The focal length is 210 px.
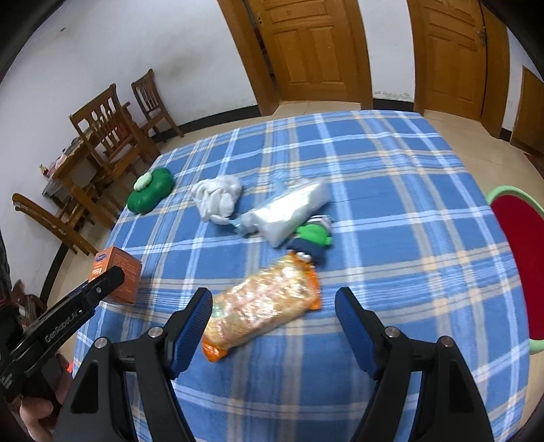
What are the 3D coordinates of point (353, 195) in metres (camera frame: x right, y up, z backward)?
(0.081, 0.041, -0.195)

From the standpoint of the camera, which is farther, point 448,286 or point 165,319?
point 165,319

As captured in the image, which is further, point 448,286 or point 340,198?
point 340,198

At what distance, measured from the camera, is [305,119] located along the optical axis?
0.31 metres

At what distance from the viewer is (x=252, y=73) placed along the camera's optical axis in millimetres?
1338

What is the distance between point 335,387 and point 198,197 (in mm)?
214

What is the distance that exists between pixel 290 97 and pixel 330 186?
1.98 m

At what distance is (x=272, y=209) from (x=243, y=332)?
99mm

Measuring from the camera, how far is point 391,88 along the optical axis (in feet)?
3.59

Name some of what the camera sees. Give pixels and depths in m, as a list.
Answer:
- wrapper (262,306): 0.138 m

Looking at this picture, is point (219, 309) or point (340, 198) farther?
point (340, 198)

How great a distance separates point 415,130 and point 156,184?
0.41m

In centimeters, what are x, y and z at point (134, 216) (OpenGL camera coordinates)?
(-23.3, 3.4, -29.7)

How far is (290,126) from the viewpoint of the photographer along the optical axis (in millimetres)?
311

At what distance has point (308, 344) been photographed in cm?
13.2

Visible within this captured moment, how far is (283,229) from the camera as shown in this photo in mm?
172

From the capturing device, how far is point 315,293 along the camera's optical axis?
14.0cm

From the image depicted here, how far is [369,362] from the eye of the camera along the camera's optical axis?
0.06m
